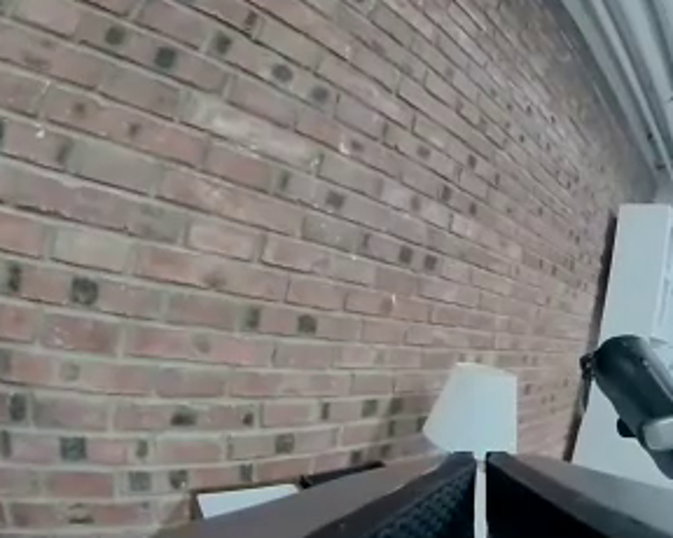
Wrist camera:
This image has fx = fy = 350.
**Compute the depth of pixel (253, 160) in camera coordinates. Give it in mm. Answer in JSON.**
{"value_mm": 619}

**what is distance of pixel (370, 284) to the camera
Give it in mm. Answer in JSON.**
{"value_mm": 760}

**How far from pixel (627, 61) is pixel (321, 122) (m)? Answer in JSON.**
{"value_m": 1.59}

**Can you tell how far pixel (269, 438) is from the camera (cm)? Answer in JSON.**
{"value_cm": 67}

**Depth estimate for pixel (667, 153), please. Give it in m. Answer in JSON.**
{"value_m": 1.59}

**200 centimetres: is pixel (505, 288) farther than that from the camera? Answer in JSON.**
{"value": false}

